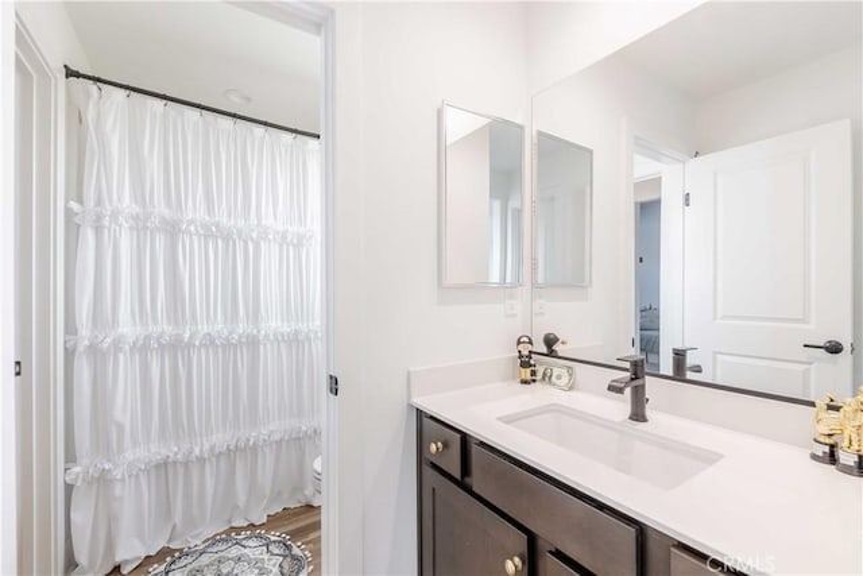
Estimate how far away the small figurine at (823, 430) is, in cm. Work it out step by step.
Endpoints: (831, 396), (824, 464)
True size ≈ 14.5 cm
Apparent size = √((831 - 824)² + (464 - 396)²) = 68 px
Focal length ≈ 370 px
Distance from the camera = focal length × true size / apparent size = 370 × 14.5 / 68 = 78.9 cm
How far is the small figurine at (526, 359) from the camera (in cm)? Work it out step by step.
Endpoints: (523, 334), (528, 384)
True size ≈ 19.9 cm
Apparent size = √((528 - 523)² + (384 - 334)²) = 50 px
Distance from the camera = focal length × true size / apparent size = 370 × 19.9 / 50 = 147.3 cm
